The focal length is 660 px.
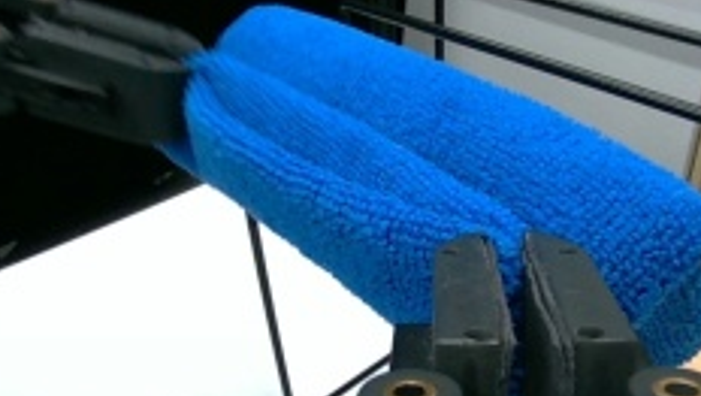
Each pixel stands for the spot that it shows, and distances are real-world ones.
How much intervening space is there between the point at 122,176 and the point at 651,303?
1.746 m

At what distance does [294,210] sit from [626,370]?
0.302ft

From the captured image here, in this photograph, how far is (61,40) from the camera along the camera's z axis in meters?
0.182

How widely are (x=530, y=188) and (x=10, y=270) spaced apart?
56.3 cm

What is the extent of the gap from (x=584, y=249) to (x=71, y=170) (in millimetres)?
1687

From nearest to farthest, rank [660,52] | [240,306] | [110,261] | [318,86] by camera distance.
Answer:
[318,86] → [240,306] → [110,261] → [660,52]

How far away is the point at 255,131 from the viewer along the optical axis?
169 millimetres

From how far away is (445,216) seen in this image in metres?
0.106

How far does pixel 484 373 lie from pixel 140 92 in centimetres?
14.3

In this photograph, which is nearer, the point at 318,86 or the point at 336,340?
the point at 318,86

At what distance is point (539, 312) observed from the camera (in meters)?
0.081

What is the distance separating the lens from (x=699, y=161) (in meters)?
1.377

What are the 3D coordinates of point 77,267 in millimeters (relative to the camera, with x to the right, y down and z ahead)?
(-219, 58, 569)

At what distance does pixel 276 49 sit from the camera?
18.6cm

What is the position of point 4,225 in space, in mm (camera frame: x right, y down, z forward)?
(-763, 65, 1588)

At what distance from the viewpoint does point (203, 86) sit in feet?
0.612

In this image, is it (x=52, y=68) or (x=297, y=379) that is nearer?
(x=52, y=68)

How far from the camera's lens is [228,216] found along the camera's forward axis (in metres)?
0.616

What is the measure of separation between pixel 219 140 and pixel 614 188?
0.349 feet

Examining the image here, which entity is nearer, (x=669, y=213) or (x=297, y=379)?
(x=669, y=213)

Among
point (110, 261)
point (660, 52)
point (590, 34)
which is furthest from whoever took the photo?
point (590, 34)

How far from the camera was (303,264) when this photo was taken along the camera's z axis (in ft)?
1.796

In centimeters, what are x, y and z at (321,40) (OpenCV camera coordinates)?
(-0.7, -4.2, 18.3)
